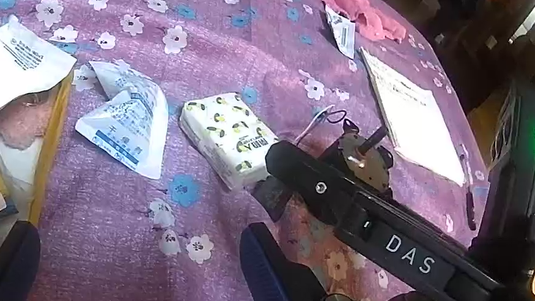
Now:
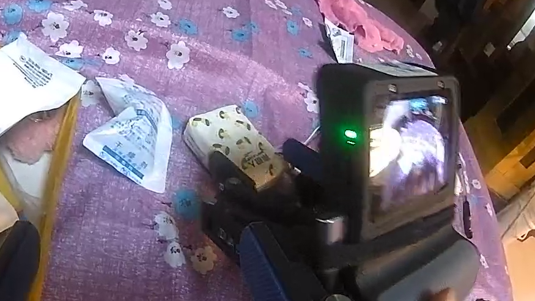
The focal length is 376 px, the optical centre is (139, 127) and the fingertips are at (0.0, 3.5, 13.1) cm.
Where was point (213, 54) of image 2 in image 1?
[211, 39]
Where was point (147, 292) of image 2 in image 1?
[141, 281]
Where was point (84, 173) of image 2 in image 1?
[77, 158]
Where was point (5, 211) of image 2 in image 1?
out of view
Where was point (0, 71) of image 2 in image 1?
out of view
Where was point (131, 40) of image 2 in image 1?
[127, 25]
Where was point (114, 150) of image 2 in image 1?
[107, 134]
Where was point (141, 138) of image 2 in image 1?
[135, 122]
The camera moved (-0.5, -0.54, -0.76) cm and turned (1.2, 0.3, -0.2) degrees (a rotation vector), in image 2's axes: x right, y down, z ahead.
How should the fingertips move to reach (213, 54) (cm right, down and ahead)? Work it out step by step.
Same point in image 1: (211, 39)
Lens distortion: small
Without the rotation = (211, 39) rotated by (-1.2, -0.3, 0.2) degrees = (209, 48)
Disparity in y = 48 - 54 = -6 px, too small to triangulate
Depth ~ 34.3 cm
Right of the camera ~ 6.9 cm
Down from the camera ~ -6.9 cm
From the fingertips = (right, down, depth) - fingertips = (6.9, -6.9, 34.3) - (0.0, 3.5, 13.1) = (6.9, -10.4, 21.2) cm
Between the fingers? no
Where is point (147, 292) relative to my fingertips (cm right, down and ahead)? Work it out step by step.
Same point in image 1: (141, 281)
Lens distortion: too large to triangulate
Depth ~ 21.2 cm
Right of the camera ~ 0.5 cm
Down from the camera ~ 9.9 cm
From the fingertips = (right, down, depth) - fingertips = (0.5, 9.9, 21.2) - (0.0, 3.5, 13.1) = (0.5, 6.4, 8.1) cm
Between the fingers? no
